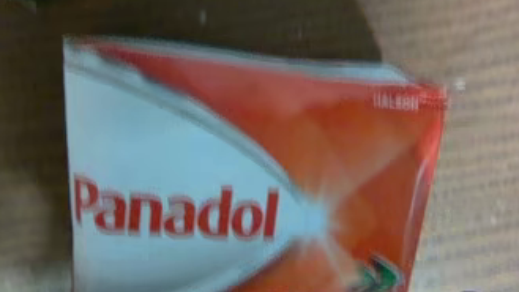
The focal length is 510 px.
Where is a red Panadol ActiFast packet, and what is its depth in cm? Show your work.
Location: (253, 158)
Edges: (74, 230), (417, 239)
Apparent span = sqrt((417 - 74)^2 + (239 - 230)^2) = 343 px
True span ≈ 6.3 cm
Distance from the camera = focal length * true span / apparent span = 510 * 6.3 / 343 = 9.4 cm
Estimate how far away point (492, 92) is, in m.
0.13
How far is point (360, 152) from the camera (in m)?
0.09
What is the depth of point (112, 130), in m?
0.09
